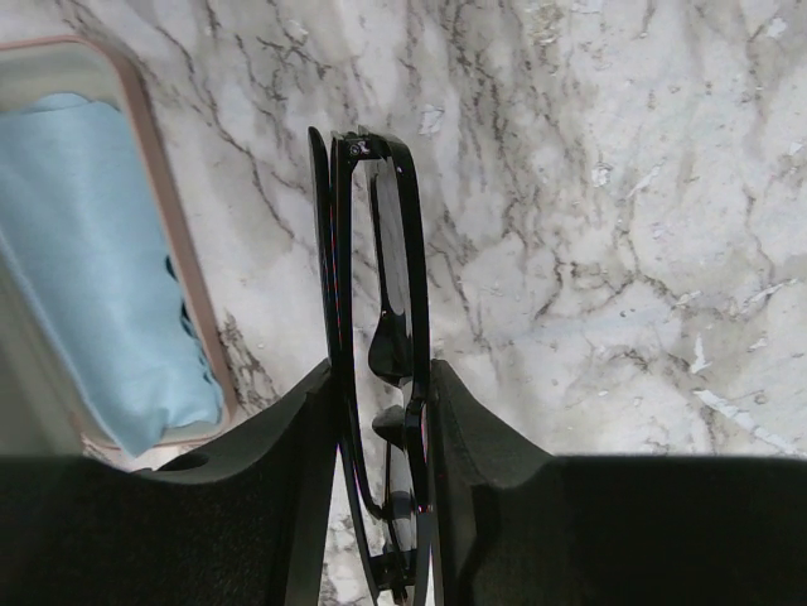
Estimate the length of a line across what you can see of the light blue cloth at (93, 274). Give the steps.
Real size ~ 14.4 cm
Edges: (34, 103), (153, 444)
Size in pixels = sqrt((153 - 34)**2 + (444 - 103)**2) = 361 px
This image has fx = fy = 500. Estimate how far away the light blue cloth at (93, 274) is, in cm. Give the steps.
Depth = focal length * real size / size in pixels = 500 * 14.4 / 361 = 19.9 cm
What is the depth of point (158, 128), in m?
0.184
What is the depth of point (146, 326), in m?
0.213
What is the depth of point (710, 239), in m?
0.200
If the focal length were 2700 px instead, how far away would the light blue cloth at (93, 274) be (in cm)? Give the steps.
Depth = focal length * real size / size in pixels = 2700 * 14.4 / 361 = 107.7 cm
